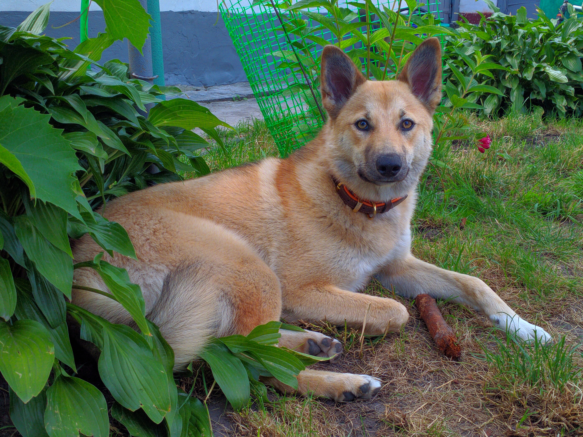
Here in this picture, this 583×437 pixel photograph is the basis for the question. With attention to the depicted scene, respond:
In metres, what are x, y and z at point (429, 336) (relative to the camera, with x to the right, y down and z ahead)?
(0.70, 0.60, 2.18)

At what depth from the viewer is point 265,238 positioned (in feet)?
8.00

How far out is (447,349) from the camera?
201 cm

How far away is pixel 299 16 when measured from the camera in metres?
3.69

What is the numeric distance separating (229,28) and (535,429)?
11.8ft

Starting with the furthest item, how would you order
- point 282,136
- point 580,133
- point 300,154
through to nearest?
point 580,133 > point 282,136 > point 300,154

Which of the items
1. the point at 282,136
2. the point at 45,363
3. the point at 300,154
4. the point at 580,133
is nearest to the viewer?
the point at 45,363

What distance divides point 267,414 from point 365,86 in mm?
1865

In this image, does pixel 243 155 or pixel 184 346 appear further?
pixel 243 155

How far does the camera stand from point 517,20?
5.75m

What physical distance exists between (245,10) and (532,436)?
3.52m

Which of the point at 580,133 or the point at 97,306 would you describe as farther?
the point at 580,133

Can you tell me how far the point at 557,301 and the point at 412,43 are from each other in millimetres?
2078

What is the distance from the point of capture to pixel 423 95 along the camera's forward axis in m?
2.63

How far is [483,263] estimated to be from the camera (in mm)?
2768

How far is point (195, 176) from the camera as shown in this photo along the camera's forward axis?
3262mm

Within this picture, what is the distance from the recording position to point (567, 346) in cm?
182

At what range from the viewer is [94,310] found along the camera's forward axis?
169cm

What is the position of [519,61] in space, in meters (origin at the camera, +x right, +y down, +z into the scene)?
(2.97, -2.04, 5.59)

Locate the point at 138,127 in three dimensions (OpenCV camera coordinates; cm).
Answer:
(-67, -40, 189)

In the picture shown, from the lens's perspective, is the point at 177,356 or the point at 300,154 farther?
the point at 300,154

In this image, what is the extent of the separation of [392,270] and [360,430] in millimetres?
1165

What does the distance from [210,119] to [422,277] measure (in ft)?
5.01
